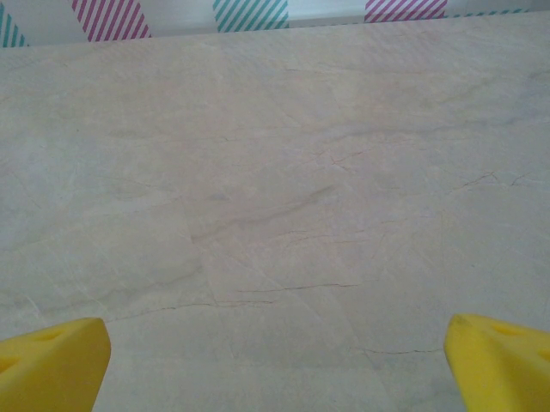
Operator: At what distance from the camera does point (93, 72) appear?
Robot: 36.2 cm
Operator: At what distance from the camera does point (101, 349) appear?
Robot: 9.1 cm
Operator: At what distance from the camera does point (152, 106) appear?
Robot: 30.4 cm
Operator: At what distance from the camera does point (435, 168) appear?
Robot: 22.1 cm
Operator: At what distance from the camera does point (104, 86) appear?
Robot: 33.9 cm
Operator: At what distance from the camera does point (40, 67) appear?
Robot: 38.4 cm
